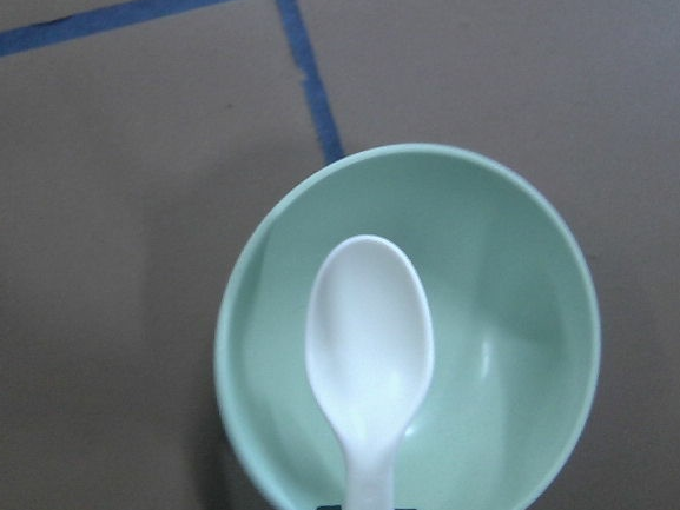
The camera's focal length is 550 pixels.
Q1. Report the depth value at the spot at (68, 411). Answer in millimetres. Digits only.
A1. 215

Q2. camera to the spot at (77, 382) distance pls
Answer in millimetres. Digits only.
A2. 216

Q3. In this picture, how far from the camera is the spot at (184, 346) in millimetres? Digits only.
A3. 224

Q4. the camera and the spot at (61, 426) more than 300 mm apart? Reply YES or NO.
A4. NO

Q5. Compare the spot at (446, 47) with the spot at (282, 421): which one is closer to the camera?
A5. spot at (282, 421)

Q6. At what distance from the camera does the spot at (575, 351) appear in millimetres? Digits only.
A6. 211

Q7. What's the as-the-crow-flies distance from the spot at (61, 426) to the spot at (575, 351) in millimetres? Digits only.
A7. 201

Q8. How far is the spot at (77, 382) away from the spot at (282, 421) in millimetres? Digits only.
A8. 83

